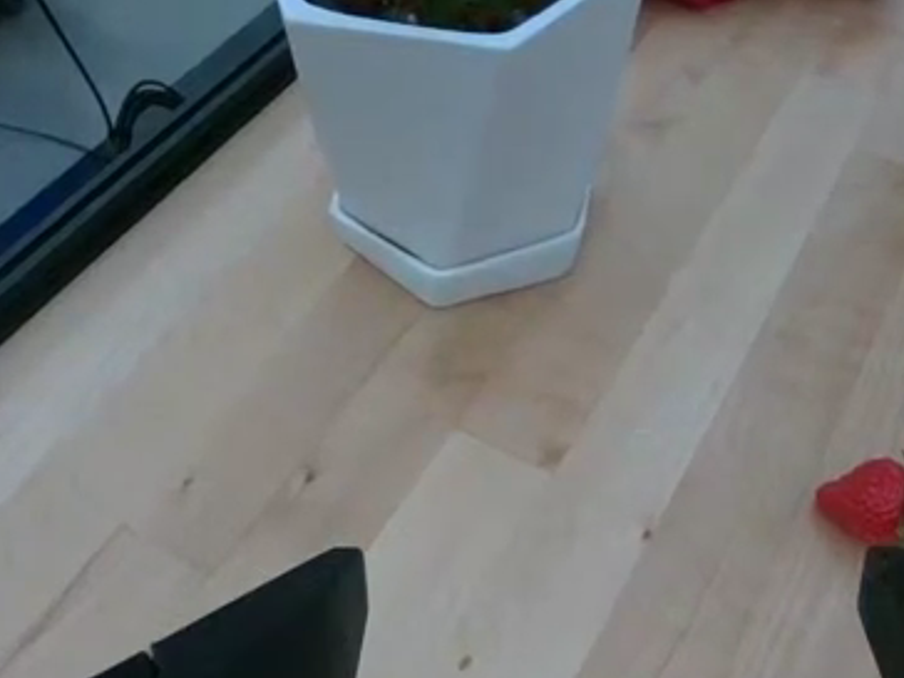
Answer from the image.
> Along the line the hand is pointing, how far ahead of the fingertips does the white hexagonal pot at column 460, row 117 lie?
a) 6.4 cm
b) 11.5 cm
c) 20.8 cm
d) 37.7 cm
c
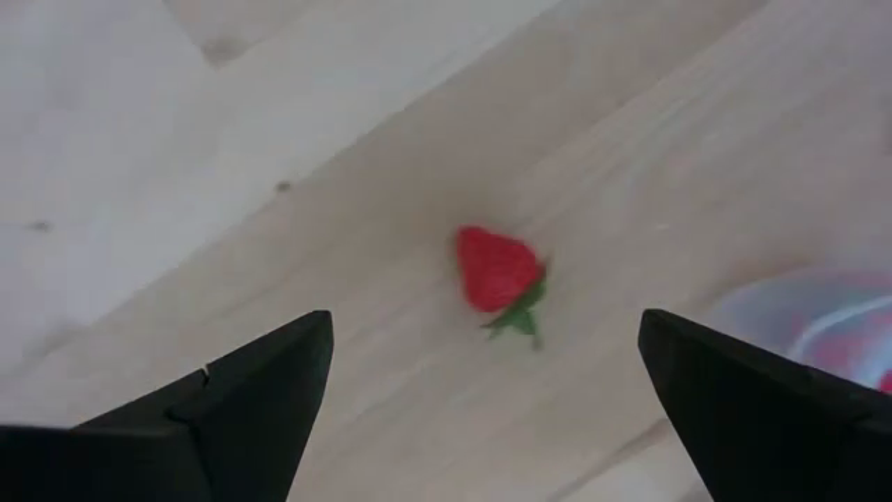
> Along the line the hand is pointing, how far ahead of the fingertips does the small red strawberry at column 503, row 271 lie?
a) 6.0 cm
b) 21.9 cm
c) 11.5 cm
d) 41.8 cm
a
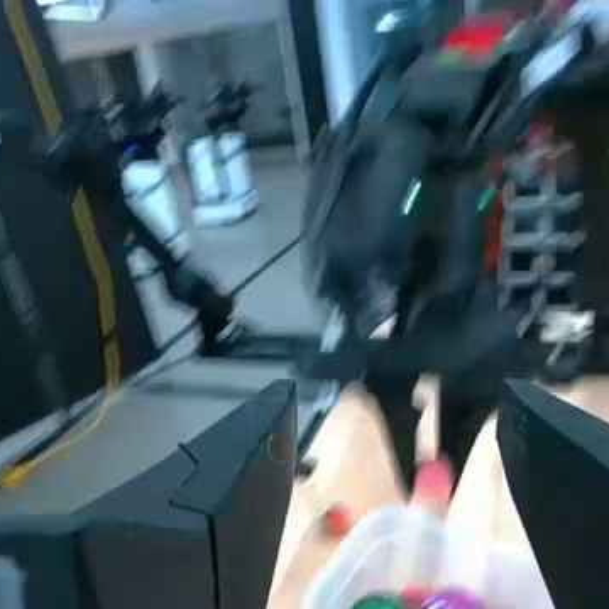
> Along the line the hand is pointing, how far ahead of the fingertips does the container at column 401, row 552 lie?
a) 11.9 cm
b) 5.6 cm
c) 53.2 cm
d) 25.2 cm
d
